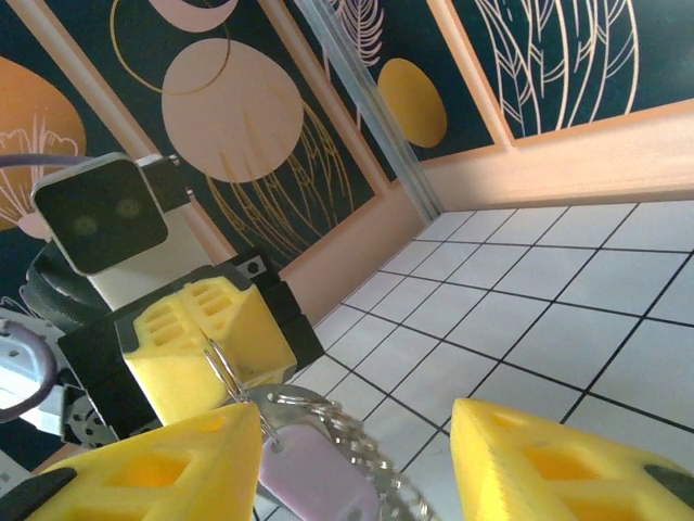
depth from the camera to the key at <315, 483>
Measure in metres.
0.128 m.
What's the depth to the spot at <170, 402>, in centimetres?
13.6 cm.
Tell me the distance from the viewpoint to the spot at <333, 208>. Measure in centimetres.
87.0 cm.
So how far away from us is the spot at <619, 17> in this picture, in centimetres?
46.7 cm.
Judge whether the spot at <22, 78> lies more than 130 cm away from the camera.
No.
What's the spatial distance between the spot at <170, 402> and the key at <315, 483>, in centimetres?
5.2 cm.
